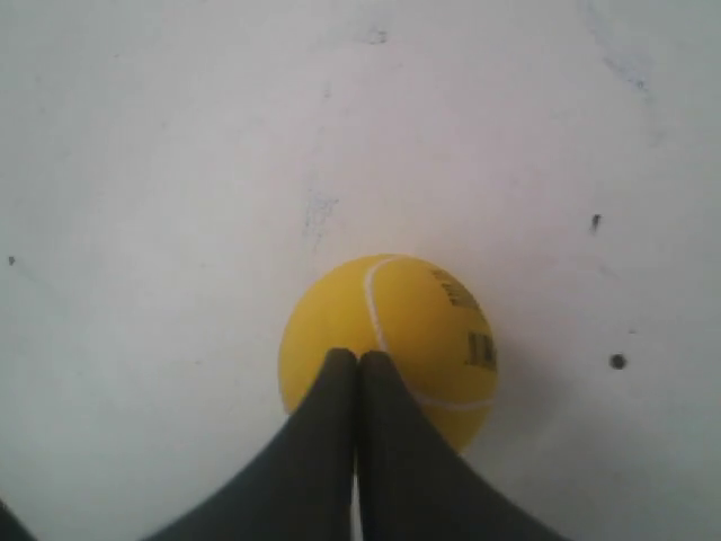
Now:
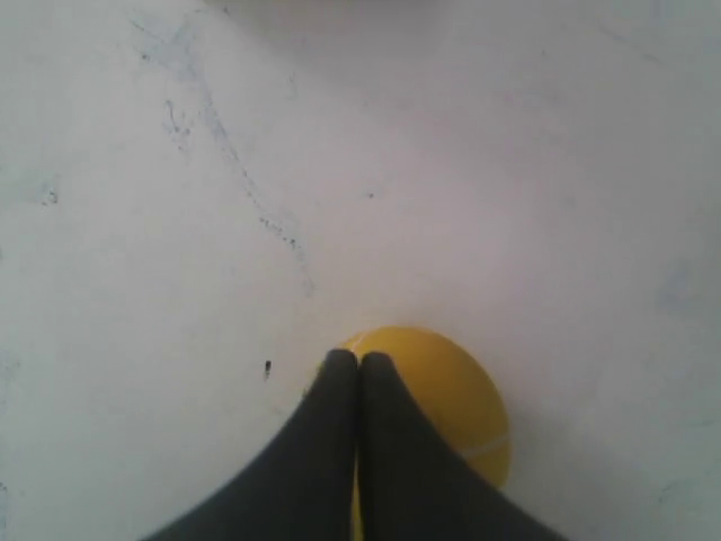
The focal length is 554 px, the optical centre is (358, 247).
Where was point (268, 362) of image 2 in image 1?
[597, 216]
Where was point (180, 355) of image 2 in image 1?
[498, 203]
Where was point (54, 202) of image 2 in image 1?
[382, 41]
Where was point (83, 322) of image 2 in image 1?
[402, 164]
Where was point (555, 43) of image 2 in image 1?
out of view
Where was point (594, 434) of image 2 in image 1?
out of view
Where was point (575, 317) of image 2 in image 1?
out of view
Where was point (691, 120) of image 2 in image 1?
out of view
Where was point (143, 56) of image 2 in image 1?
out of view
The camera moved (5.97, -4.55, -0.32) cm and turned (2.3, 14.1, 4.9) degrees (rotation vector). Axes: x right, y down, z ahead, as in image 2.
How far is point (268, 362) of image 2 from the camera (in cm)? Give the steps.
Match in image 1: (597, 216)
Lens distortion: small
With the camera's turn undone = (597, 216) rotated by (-2.3, -14.1, -4.9) degrees = (446, 226)
Parallax in x = 446 - 268 = 178 px
Pixels from centre = 446 - 358 = 88 px
Depth = (focal length × move right - pixels from centre × move ahead) / parallax = (554 × 5.97 - 88 × (-0.32)) / 178 = (3307.38 - (-28.16)) / 178 = 3335.54 / 178 = 18.7 cm
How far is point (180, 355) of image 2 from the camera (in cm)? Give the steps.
Match in image 1: (498, 203)
Lens distortion: small
With the camera's turn undone = (498, 203) rotated by (-2.3, -14.1, -4.9) degrees = (356, 221)
Parallax in x = 356 - 180 = 176 px
Pixels from centre = 356 - 358 = -2 px
Depth = (focal length × move right - pixels from centre × move ahead) / parallax = (554 × 5.97 - (-2) × (-0.32)) / 176 = (3307.38 - 0.64) / 176 = 3306.74 / 176 = 18.8 cm
